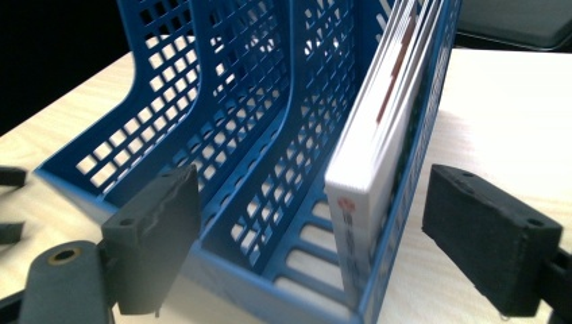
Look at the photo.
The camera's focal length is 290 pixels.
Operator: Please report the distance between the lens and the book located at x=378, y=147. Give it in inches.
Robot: 4.6 inches.
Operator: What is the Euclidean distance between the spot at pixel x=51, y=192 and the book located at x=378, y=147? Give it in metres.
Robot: 0.378 metres.
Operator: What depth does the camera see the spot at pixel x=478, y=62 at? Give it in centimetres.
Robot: 35.4 centimetres.
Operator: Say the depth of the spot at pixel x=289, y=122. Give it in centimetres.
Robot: 20.2 centimetres.
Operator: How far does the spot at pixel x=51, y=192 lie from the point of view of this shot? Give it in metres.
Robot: 0.335 metres.
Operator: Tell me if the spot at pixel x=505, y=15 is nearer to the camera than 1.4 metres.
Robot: Yes.
